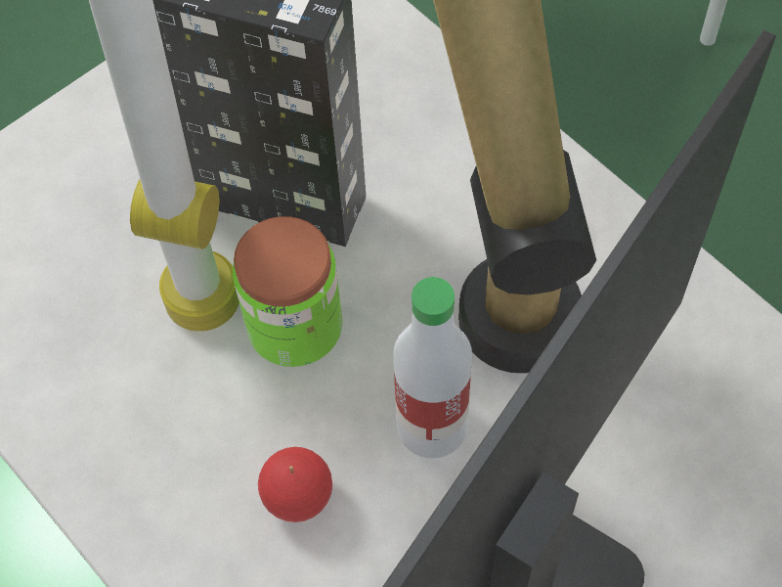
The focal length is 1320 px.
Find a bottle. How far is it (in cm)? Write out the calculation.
Pixel: (432, 374)
Opposite edges: (394, 367), (470, 367)
Apparent size = 470 − 394 = 76 px
Actual size ≈ 5.7 cm
Depth = focal length × actual size ÷ apparent size = 1320 × 5.7 ÷ 76 = 99.0 cm
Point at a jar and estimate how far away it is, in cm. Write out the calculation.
Pixel: (287, 291)
Opposite edges: (239, 303), (337, 279)
Apparent size = √((337 − 239)² + (303 − 279)²) = 101 px
Actual size ≈ 8.2 cm
Depth = focal length × actual size ÷ apparent size = 1320 × 8.2 ÷ 101 = 107.2 cm
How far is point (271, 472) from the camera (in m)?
1.056
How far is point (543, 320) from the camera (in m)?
1.116
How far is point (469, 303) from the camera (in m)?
1.143
